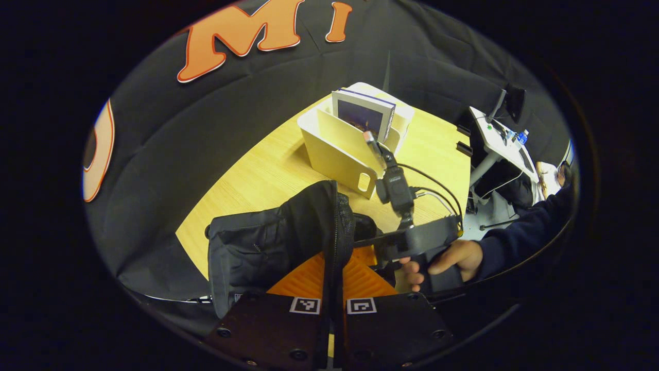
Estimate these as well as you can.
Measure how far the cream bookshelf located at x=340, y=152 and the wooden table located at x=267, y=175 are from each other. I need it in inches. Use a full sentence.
The segment joining the cream bookshelf located at x=340, y=152 and the wooden table located at x=267, y=175 has a length of 11.0 in.
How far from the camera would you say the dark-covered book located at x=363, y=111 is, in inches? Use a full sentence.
Along the camera's viewing axis, the dark-covered book located at x=363, y=111 is 14.2 in out.
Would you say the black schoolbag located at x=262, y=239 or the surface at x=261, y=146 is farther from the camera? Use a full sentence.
Of the black schoolbag located at x=262, y=239 and the surface at x=261, y=146, the one with the larger depth is the surface at x=261, y=146.
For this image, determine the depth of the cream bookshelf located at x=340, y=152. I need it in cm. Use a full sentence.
In camera coordinates, the cream bookshelf located at x=340, y=152 has a depth of 35.6 cm.
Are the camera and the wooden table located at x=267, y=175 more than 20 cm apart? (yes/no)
yes
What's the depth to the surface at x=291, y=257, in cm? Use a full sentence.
The camera sees the surface at x=291, y=257 at a depth of 31.3 cm.
